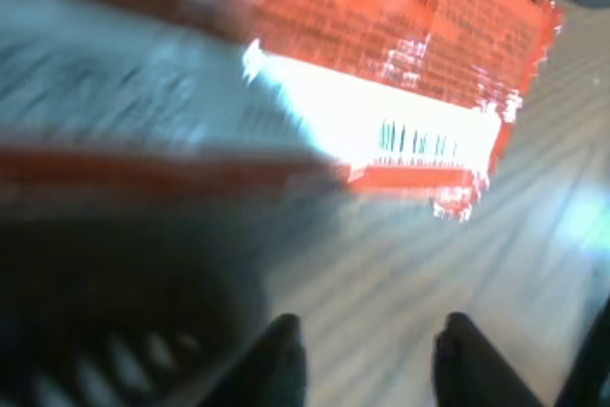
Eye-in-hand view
1. I'm the arm. In my wrist camera, how far is the packet at pixel (397,25) above or below where I'm pointing, in centimetres?
up: 4.7
2. How far is the packet at pixel (397,25) in front of your fingers, counting only the direction they point, in centimetres?
3.0
3. lateral delta fingertips to the packet at pixel (397,25)
Give it in centimetres.
right: 0.6
